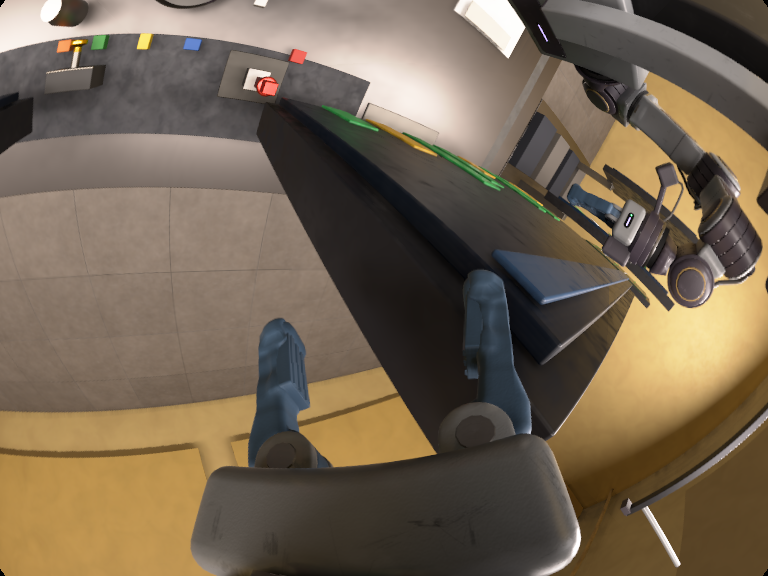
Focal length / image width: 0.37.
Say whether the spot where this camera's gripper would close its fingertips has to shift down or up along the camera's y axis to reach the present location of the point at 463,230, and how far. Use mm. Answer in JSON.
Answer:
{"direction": "up", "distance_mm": 47}

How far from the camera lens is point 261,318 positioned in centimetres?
216.7

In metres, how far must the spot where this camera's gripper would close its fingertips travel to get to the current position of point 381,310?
0.052

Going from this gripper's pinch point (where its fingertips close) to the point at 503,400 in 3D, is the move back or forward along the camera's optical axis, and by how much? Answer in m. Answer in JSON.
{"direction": "back", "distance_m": 0.058}

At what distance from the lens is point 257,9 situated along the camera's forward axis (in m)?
0.388

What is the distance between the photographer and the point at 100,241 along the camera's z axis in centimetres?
103.8

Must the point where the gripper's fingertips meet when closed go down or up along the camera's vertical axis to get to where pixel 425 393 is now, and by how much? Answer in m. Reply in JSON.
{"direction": "down", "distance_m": 0.046}

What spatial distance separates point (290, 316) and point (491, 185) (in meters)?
2.164

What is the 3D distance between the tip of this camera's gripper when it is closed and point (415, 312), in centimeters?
3.5

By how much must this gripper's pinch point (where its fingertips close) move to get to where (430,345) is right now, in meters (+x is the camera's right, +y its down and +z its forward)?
(0.026, 0.018, 0.021)

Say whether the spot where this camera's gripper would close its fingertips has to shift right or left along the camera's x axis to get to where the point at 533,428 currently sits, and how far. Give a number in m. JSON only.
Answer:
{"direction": "right", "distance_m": 0.064}

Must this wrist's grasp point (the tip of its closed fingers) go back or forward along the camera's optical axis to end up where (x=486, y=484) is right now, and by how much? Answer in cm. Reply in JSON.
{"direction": "back", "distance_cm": 8.7}

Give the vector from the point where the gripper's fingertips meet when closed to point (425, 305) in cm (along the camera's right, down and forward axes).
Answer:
(2.4, -0.3, 2.3)

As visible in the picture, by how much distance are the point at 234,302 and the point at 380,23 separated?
1.930m

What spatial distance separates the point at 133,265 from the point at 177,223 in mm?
421

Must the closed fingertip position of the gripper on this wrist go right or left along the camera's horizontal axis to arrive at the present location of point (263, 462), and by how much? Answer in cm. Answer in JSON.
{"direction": "left", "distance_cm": 3.0}

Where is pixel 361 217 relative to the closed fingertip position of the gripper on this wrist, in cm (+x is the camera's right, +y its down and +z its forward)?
(-1.3, -5.9, 6.6)

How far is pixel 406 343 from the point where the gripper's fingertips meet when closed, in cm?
4.3

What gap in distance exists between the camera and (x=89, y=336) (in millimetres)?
1293

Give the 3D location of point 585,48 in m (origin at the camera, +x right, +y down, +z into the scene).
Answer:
(0.306, -0.363, 0.247)
